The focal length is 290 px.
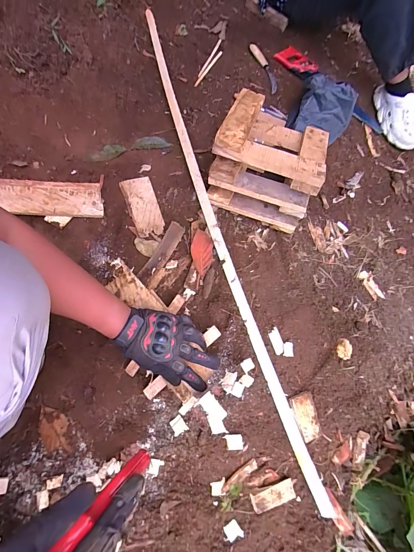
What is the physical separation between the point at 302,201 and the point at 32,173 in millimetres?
661

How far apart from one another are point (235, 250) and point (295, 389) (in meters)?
0.349

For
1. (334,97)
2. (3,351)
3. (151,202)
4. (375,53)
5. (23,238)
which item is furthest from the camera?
(375,53)

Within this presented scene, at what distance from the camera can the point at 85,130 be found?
778 millimetres

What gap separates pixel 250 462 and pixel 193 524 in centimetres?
14.4

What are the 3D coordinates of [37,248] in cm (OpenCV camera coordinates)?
(-21.8, -3.5, 37.6)

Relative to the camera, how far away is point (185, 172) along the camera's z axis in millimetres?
798

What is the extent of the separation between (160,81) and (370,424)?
1.090m

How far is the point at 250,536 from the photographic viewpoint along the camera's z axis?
0.541m

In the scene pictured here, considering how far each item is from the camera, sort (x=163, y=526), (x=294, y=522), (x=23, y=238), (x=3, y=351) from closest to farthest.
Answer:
(x=3, y=351)
(x=23, y=238)
(x=163, y=526)
(x=294, y=522)

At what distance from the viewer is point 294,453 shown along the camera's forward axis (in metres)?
0.593

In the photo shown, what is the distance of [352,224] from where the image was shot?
82.9 centimetres

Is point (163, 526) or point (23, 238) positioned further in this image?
point (163, 526)

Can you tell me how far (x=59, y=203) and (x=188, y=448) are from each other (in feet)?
1.966

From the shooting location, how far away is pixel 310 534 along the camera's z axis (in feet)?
1.896

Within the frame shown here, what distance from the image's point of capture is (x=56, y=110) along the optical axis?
29.77 inches

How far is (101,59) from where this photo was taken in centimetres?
85.9

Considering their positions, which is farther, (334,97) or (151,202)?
(334,97)

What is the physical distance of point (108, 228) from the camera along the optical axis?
709 millimetres

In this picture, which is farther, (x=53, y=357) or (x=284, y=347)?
(x=284, y=347)

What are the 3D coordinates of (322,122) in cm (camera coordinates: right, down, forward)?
(33.7, -44.9, 85.2)

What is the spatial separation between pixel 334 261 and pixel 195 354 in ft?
1.569

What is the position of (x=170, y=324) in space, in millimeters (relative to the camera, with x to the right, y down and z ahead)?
(-66, 89, 529)
